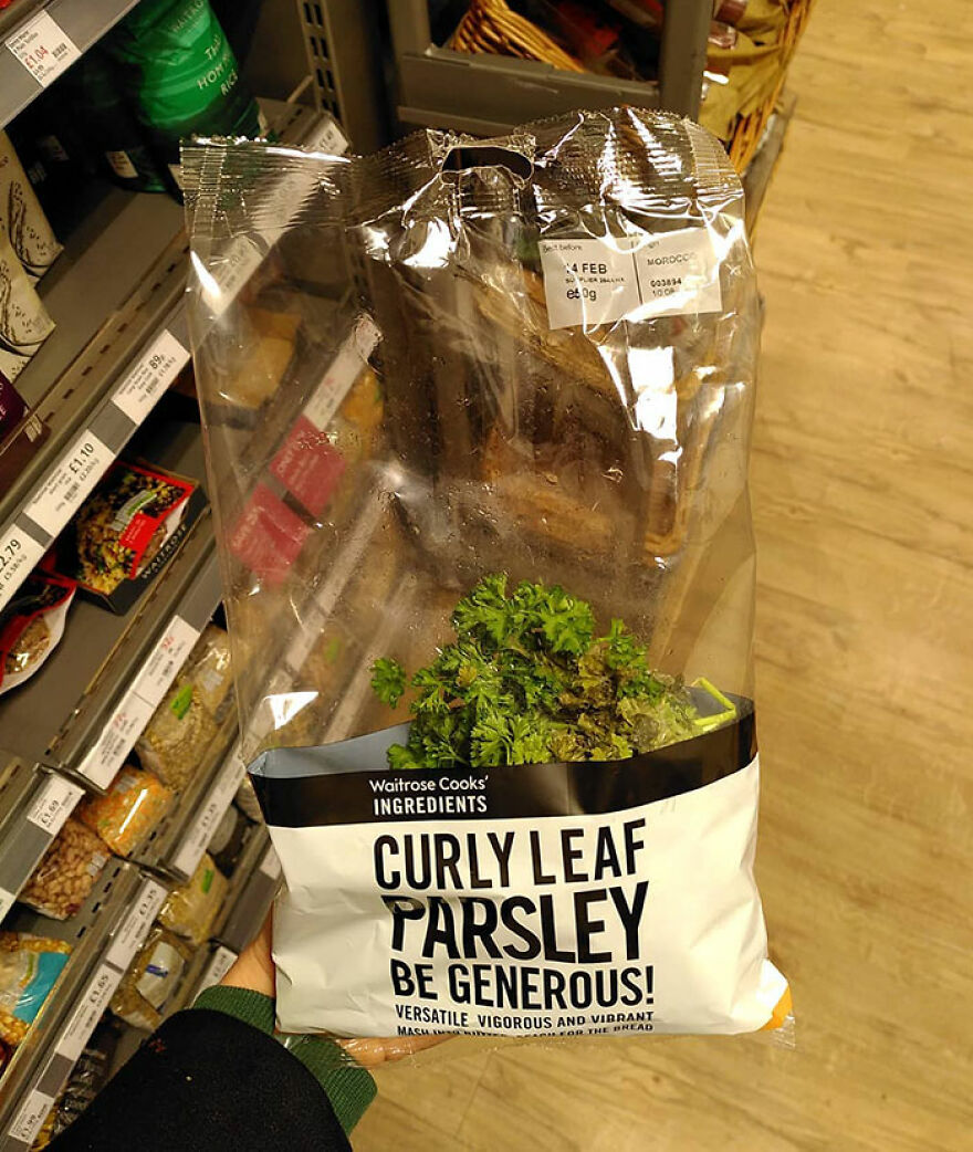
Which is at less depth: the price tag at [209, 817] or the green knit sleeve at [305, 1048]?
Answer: The green knit sleeve.
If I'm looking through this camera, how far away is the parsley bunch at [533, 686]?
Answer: 53.5 cm.
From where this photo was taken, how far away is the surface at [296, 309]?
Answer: 63.1 cm.
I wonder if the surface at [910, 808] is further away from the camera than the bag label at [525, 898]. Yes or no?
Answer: Yes.
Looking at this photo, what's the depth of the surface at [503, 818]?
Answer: 52.8 cm.
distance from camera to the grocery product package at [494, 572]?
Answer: 60.7 cm.
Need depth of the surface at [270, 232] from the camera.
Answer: 60.3 cm.
